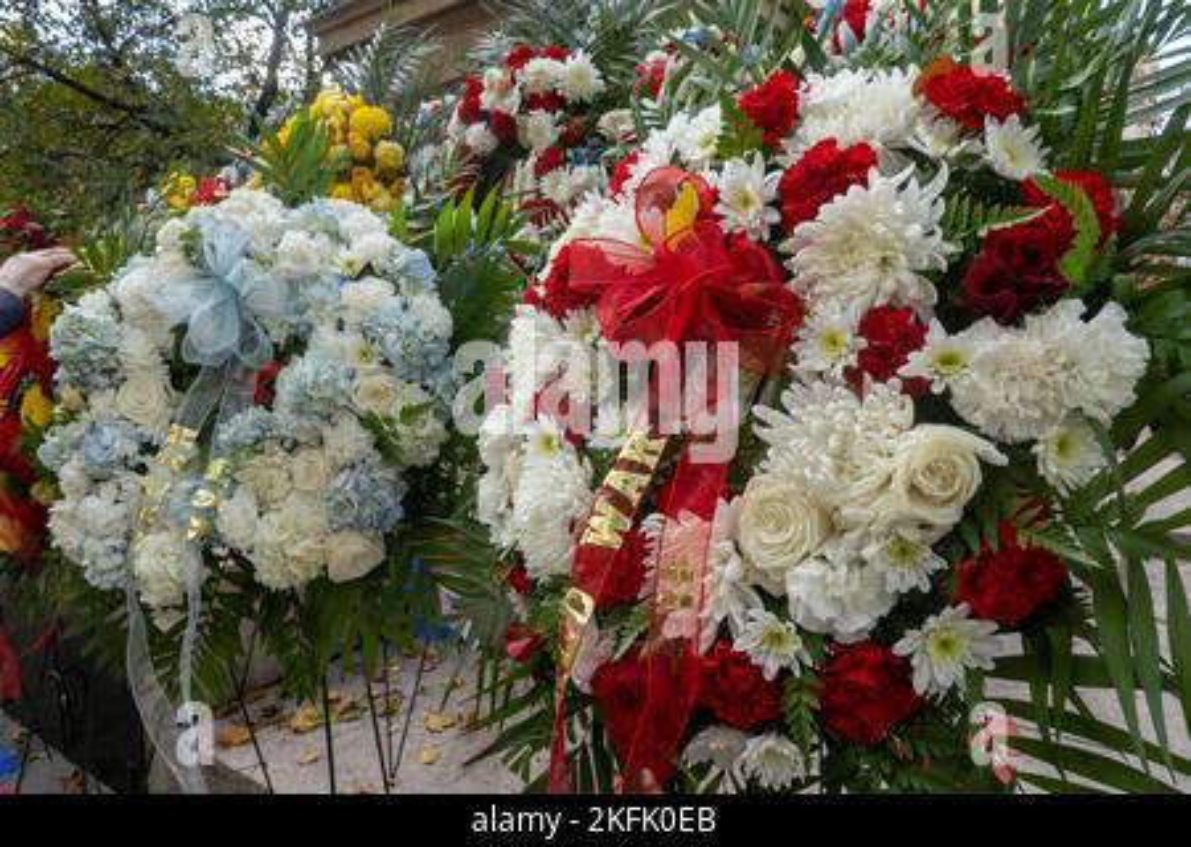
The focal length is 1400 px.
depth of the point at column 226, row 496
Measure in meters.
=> Estimated at 1.391 meters.
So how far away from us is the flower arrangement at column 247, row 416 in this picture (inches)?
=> Around 54.8 inches.
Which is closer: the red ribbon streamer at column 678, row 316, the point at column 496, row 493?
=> Should be the red ribbon streamer at column 678, row 316.
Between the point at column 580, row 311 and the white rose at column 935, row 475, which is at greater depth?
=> The point at column 580, row 311, by depth.
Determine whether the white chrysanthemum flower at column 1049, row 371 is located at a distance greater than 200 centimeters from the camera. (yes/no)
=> No
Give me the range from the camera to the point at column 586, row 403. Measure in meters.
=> 1.169 meters from the camera.
